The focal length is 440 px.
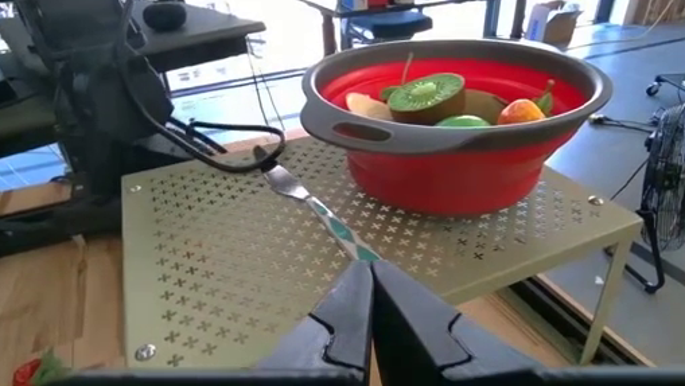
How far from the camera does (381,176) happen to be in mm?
281

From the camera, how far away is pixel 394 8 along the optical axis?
6.991ft

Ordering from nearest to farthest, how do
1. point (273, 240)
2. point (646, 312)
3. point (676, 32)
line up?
point (273, 240), point (646, 312), point (676, 32)

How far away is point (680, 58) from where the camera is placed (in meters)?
3.689

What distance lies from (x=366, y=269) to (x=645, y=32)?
554.1 cm

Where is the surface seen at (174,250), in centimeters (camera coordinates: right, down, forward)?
(-10.8, 3.7, 27.5)

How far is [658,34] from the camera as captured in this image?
171.34 inches

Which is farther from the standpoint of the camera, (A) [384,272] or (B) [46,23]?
(B) [46,23]

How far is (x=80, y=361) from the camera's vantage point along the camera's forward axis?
38.5cm

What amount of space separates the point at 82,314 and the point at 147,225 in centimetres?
21.5

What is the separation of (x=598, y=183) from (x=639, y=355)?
2049 millimetres

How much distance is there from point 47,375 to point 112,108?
0.227m

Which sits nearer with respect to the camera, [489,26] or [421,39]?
[421,39]

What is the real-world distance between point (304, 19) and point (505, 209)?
3.542 metres

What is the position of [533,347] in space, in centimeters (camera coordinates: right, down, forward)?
(16.9, 13.7, 38.5)

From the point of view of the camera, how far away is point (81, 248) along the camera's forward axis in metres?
0.526

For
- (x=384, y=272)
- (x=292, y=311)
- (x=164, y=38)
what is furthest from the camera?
(x=164, y=38)

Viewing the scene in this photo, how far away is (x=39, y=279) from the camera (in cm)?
48.1

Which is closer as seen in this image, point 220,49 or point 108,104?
point 108,104

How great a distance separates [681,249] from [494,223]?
6.417ft

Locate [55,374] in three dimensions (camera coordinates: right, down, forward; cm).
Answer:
(-24.0, 15.2, 35.3)

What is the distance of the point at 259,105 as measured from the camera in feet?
10.638

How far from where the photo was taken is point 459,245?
267 mm
